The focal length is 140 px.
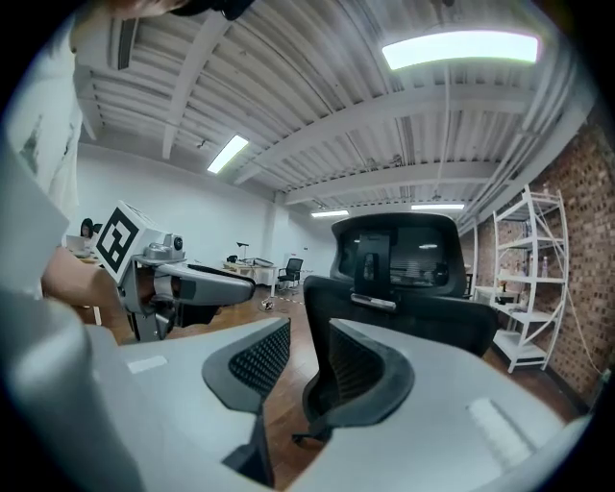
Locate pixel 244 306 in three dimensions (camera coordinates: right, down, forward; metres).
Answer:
(-1.246, 1.143, 2.511)

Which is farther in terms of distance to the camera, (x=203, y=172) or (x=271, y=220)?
(x=271, y=220)

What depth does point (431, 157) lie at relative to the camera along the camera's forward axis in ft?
6.116

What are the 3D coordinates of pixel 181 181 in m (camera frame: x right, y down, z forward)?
(-2.748, -1.394, 2.326)

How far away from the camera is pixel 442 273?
21.3 centimetres

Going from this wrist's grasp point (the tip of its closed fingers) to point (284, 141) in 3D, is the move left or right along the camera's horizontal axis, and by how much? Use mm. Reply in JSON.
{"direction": "left", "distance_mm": 406}

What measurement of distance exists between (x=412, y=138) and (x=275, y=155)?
226.8 centimetres

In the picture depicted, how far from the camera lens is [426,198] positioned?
10.799 ft

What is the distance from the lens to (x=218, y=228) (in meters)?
3.140

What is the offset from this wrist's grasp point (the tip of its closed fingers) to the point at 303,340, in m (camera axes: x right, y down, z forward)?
(-0.081, 1.204, 1.618)

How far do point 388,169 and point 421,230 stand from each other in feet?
10.059

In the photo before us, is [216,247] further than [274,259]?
No

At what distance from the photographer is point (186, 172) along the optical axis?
7.789ft

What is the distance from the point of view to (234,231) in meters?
3.479

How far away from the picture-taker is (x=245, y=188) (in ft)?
11.657

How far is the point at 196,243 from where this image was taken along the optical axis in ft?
9.077

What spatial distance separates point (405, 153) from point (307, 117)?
1751 millimetres

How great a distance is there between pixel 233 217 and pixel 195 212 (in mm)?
948

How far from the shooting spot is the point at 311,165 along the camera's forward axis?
2.913m

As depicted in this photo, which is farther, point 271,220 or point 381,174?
point 271,220

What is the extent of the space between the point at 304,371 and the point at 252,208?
3824 mm

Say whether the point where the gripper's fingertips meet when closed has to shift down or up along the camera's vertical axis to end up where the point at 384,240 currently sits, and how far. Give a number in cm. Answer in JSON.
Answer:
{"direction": "up", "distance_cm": 6.2}

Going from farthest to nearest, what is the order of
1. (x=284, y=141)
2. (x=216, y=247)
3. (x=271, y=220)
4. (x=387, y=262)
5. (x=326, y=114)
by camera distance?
(x=271, y=220) → (x=216, y=247) → (x=284, y=141) → (x=326, y=114) → (x=387, y=262)

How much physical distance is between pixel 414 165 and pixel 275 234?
3855mm

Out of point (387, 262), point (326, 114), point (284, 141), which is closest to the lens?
point (387, 262)

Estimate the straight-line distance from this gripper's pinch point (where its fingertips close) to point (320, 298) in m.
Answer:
0.309

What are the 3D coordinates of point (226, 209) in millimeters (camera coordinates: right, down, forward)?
(-2065, -900, 3232)
